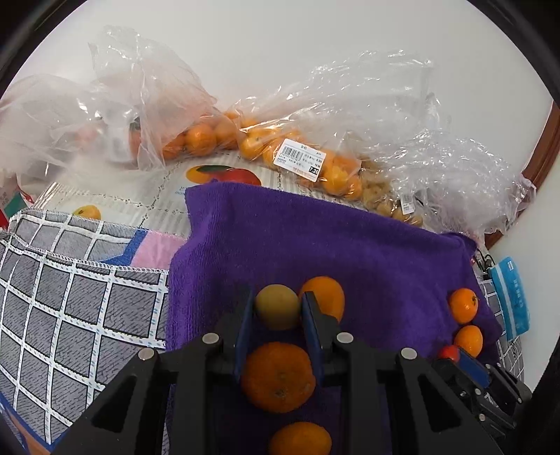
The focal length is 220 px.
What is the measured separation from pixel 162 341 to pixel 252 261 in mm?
82

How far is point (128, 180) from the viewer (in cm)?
18.3

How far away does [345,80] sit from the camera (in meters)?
0.19

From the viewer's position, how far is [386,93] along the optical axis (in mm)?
202

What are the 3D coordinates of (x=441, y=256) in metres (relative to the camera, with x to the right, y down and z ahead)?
(0.223, 0.018, 0.227)

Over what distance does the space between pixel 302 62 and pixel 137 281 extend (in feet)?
1.00

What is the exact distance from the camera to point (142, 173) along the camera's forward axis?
0.19 meters

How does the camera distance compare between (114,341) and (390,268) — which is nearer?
(114,341)

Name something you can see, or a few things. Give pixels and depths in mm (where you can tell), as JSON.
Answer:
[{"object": "larger dimpled orange", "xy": [278, 376], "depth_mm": 91}, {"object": "yellowish fruit", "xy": [277, 306], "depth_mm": 112}, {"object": "grey checked cloth", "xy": [70, 297]}, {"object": "white wall", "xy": [315, 42]}, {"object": "purple towel", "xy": [350, 245], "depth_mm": 196}]

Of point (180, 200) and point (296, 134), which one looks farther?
point (296, 134)

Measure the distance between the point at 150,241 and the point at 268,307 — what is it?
10.9 cm

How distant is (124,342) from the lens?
0.329ft

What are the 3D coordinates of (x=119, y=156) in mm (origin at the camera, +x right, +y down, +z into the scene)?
(-165, -92, 168)

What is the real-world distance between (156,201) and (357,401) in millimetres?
207

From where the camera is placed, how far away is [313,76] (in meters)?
0.19

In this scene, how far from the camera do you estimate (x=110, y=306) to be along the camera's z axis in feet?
0.36

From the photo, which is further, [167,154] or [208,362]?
[167,154]

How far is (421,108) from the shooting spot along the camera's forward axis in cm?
22.6
